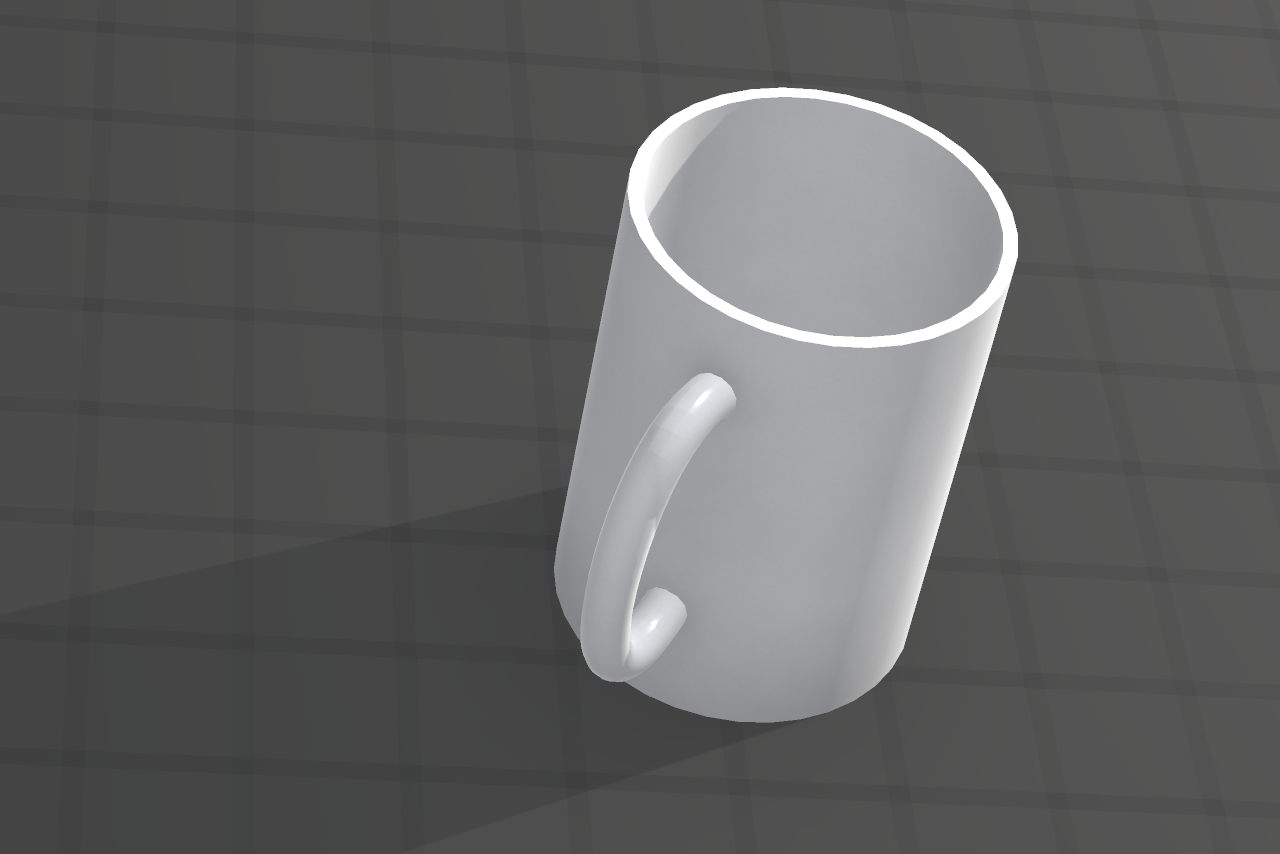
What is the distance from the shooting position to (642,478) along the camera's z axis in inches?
27.75

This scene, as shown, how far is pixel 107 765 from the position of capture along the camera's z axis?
74.6cm

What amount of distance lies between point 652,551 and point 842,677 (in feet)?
0.174

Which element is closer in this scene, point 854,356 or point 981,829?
point 854,356

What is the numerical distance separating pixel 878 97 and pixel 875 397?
236mm

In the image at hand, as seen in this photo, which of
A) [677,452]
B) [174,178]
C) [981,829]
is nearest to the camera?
[677,452]

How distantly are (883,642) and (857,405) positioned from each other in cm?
8.1

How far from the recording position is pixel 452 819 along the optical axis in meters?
0.749

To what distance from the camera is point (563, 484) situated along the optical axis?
82.4cm

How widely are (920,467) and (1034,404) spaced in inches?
5.10

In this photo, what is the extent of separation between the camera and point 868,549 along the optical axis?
2.467 feet

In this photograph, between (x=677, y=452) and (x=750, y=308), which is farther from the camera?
(x=750, y=308)

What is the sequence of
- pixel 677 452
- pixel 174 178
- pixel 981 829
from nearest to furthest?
pixel 677 452 < pixel 981 829 < pixel 174 178

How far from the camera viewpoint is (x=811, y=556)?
74.7 cm

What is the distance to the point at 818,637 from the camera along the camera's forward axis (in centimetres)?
76.6

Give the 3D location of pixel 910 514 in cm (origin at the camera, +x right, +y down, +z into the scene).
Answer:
(5.4, 1.8, 75.3)

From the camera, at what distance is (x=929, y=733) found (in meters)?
0.786

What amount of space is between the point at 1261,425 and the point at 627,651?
8.21 inches

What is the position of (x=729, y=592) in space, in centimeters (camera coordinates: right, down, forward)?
(1.8, 3.3, 75.5)

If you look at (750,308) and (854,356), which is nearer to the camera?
(854,356)

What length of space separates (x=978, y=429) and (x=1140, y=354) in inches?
2.07

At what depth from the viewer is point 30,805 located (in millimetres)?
735

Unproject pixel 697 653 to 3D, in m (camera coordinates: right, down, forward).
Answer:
(0.012, 0.047, 0.768)
